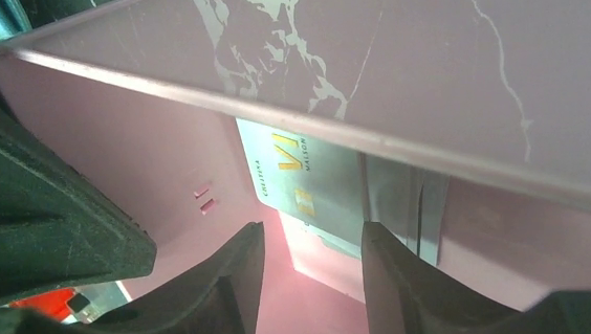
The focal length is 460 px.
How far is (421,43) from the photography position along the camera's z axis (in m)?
0.075

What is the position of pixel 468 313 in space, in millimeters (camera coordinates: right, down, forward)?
(27, 23, 68)

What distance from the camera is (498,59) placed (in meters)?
0.066

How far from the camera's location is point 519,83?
6.0cm

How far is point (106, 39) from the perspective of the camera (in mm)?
100

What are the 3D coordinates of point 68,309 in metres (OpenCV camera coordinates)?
(-0.404, 0.255, 0.824)

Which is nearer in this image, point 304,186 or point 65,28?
point 65,28

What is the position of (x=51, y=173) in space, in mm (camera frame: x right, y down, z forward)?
(-62, 2, 118)

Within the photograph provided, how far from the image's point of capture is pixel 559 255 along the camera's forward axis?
120 mm

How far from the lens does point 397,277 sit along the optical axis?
3.56 inches

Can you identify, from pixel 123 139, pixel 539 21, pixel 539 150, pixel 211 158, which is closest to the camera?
pixel 539 150

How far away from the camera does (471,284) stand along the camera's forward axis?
0.147 m

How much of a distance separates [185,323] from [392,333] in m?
0.041

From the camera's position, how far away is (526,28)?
0.073 meters

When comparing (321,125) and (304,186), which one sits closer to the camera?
(321,125)

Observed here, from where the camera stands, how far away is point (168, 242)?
16.2 centimetres

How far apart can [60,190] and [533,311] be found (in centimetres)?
11.9

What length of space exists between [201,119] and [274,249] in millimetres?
77

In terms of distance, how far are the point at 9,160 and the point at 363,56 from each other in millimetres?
91

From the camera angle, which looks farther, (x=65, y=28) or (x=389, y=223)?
(x=389, y=223)

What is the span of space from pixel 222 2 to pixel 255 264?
0.069m

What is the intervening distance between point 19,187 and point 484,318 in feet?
0.371

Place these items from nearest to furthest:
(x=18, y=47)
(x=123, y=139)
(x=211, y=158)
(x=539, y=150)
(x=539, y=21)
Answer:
1. (x=539, y=150)
2. (x=539, y=21)
3. (x=18, y=47)
4. (x=123, y=139)
5. (x=211, y=158)
